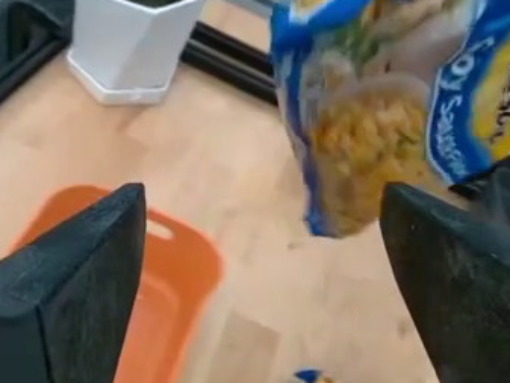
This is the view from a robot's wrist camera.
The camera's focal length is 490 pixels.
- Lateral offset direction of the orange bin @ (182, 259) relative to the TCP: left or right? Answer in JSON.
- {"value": "left"}
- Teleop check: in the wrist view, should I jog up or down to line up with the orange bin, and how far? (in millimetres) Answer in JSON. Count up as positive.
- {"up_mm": -188}
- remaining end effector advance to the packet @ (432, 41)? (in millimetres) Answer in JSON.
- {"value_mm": 37}
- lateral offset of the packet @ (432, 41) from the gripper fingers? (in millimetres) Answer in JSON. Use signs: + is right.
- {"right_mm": 47}
